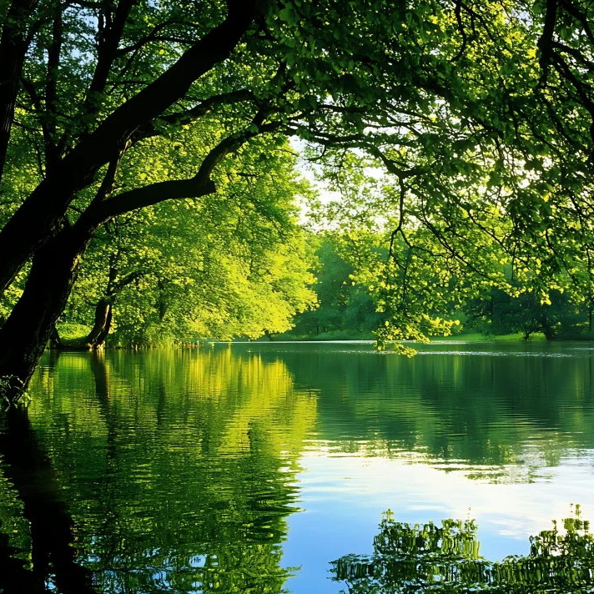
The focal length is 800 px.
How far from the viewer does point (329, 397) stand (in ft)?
80.5

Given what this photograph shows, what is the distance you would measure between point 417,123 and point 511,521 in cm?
789

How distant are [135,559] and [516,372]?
104 ft

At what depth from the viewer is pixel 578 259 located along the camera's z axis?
46.9 ft

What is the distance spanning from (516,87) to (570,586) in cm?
673

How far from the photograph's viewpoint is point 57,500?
382 inches

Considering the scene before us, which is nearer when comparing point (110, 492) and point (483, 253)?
point (110, 492)

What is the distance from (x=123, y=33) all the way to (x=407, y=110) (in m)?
9.89

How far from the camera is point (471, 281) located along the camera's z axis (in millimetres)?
18007

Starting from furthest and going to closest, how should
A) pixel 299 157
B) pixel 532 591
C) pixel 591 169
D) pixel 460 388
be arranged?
pixel 460 388 → pixel 299 157 → pixel 591 169 → pixel 532 591

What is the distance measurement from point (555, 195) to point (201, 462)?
6.73 metres

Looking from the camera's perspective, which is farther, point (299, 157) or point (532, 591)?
point (299, 157)

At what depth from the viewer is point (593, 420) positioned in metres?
19.2

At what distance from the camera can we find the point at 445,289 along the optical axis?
19164 mm

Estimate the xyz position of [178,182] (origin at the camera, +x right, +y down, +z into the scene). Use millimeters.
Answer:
(-2378, -2294, 16061)

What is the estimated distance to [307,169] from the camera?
21418mm

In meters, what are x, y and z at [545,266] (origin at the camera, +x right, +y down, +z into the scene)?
(4.53, -0.55, 14.55)

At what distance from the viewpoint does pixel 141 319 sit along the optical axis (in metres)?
56.2

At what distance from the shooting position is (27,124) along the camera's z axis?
63.6ft

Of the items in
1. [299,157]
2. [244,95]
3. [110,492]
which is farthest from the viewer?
[299,157]

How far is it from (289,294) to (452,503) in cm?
5334

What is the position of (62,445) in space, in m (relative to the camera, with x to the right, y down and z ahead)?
(-4.19, 2.65, 14.27)

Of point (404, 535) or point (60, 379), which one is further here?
point (60, 379)
